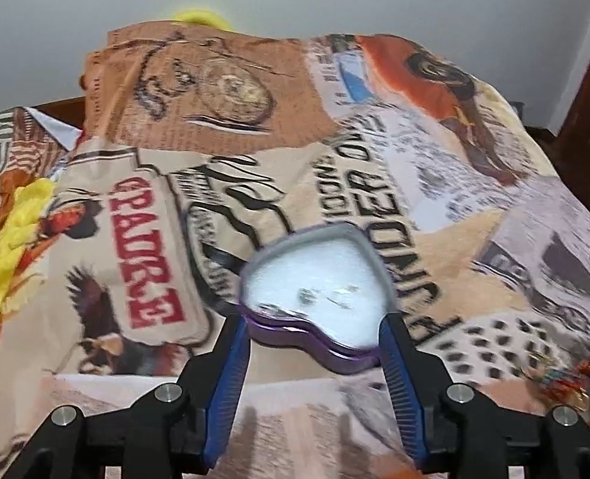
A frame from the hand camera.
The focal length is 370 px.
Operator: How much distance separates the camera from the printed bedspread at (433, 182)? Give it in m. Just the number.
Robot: 0.340
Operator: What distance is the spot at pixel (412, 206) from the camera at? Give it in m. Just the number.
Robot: 0.317
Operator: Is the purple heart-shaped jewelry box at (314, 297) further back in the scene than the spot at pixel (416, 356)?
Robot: Yes.
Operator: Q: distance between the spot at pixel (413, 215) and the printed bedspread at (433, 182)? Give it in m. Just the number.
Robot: 0.058
